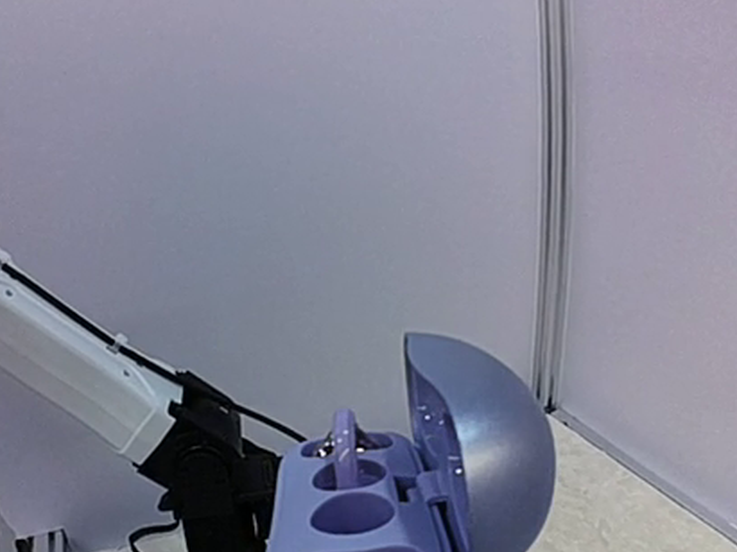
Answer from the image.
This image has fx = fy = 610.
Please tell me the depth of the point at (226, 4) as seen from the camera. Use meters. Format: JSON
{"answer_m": 0.592}

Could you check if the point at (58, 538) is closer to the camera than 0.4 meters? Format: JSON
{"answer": false}

